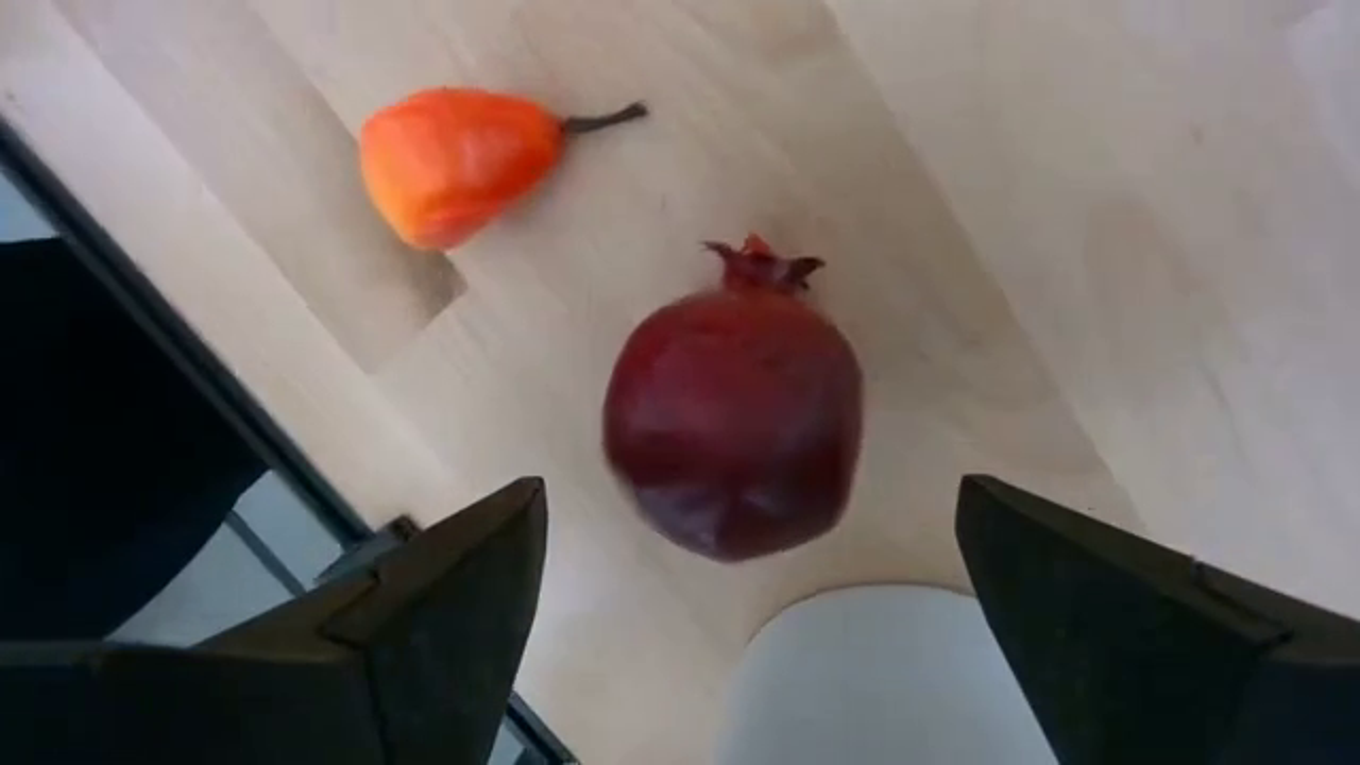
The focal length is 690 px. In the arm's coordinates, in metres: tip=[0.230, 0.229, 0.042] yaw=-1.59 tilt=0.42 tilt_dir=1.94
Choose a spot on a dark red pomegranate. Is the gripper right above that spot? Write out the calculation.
Dark red pomegranate: at (732, 426)
Spot straight below the gripper: (749, 503)
Error right in the picture: about -0.001 m
Error up in the picture: about 0.017 m
Picture right, in the arm's axes = (cos(yaw), sin(yaw)) = (cos(-1.59), sin(-1.59)) = (-0.019, -1.000)
Picture up, in the arm's axes = (-sin(yaw), cos(yaw)) = (1.000, -0.019)
Move = error right * picture right + error up * picture up = -0.001 * (-0.019, -1.000) + 0.017 * (1.000, -0.019) = (0.017, 0.001) m
Target = tip + move = (0.230, 0.229) + (0.017, 0.001) = (0.247, 0.230) m
Length of the move = sqrt(0.017^2 + 0.001^2) = 0.017 m
Lined up (within 0.02 m)? 0.017 < 0.02, so yes
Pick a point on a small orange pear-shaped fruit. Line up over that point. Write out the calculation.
Small orange pear-shaped fruit: at (453, 162)
Spot straight below the gripper: (749, 503)
Error right in the picture: about -0.057 m
Error up in the picture: about 0.046 m
Picture right, in the arm's axes = (cos(yaw), sin(yaw)) = (cos(-1.59), sin(-1.59)) = (-0.019, -1.000)
Picture up, in the arm's axes = (-sin(yaw), cos(yaw)) = (1.000, -0.019)
Move = error right * picture right + error up * picture up = -0.057 * (-0.019, -1.000) + 0.046 * (1.000, -0.019) = (0.047, 0.056) m
Target = tip + move = (0.230, 0.229) + (0.047, 0.056) = (0.277, 0.285) m
Length of the move = sqrt(0.047^2 + 0.056^2) = 0.073 m
Already lined up (within 0.02 m)? 0.073 >= 0.02, so no
